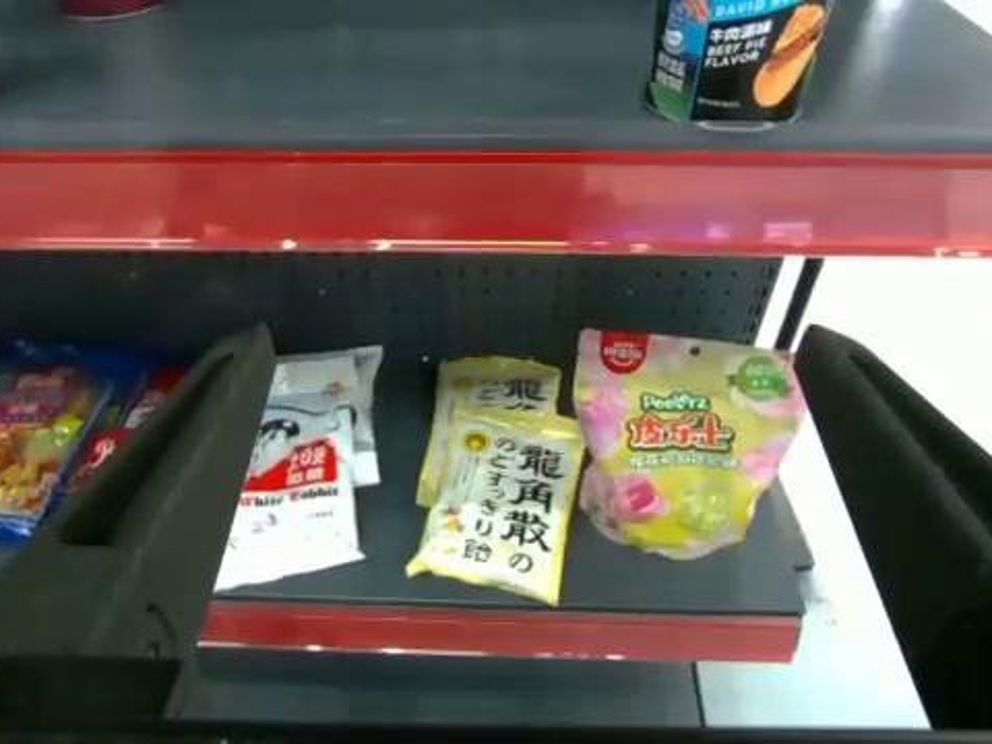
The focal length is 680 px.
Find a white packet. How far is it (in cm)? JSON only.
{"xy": [296, 517], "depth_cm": 60.7}
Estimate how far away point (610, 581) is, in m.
0.593
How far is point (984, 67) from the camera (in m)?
0.306
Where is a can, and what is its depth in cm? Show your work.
Pixel: (736, 44)
Edge pixels: (654, 64), (811, 64)
Apparent span = 811 − 654 = 157 px
True span ≈ 5.8 cm
Distance from the camera = focal length × true span / apparent span = 680 × 5.8 / 157 = 25.1 cm
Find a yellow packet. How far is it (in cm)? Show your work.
Pixel: (497, 519)
Edge pixels: (445, 487), (568, 512)
Apparent span = √((568 − 445)² + (512 − 487)²) = 126 px
True span ≈ 11.5 cm
Distance from the camera = focal length × true span / apparent span = 680 × 11.5 / 126 = 62.1 cm
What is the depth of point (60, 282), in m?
0.713
